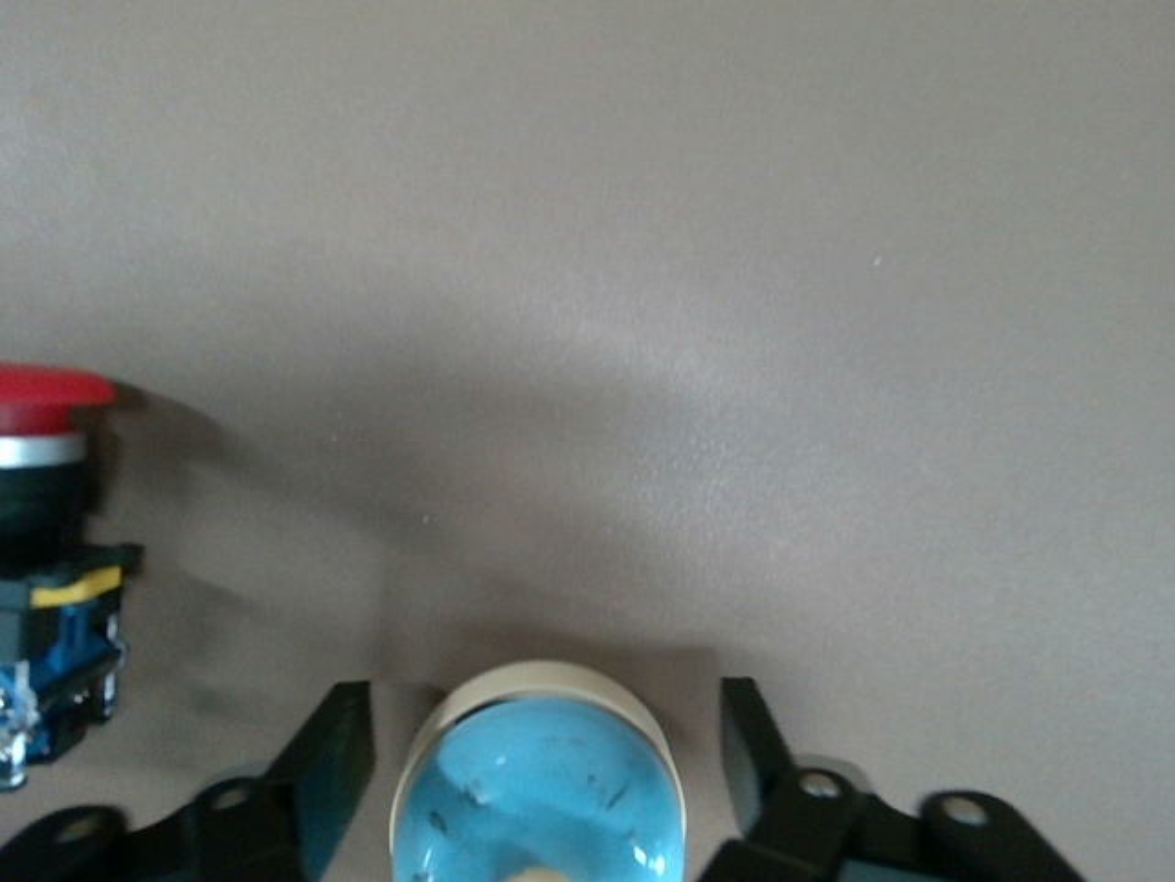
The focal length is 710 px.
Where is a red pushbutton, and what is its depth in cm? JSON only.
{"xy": [39, 395], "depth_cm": 12.6}
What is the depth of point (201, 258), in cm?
15.4
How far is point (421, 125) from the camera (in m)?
0.16
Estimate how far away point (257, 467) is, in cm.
15.6
